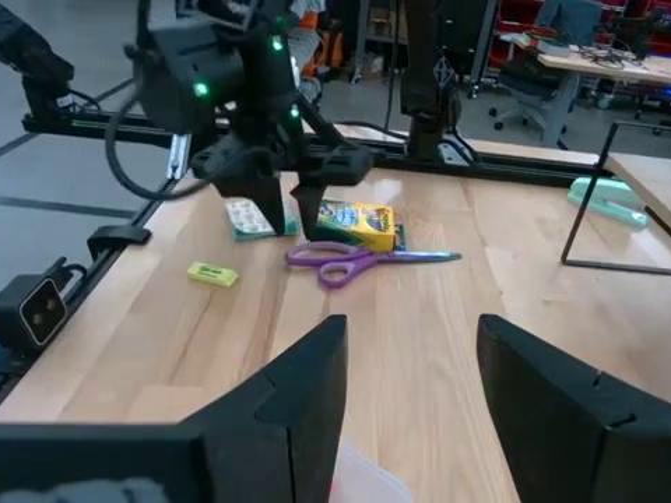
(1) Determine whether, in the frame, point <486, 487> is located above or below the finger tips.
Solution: below
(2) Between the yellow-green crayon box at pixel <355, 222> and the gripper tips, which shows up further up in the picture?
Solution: the yellow-green crayon box at pixel <355, 222>
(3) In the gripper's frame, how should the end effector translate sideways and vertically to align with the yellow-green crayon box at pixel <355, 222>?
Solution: 0.026 meters to the left / 0.099 meters down
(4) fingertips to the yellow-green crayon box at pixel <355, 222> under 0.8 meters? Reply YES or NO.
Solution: YES
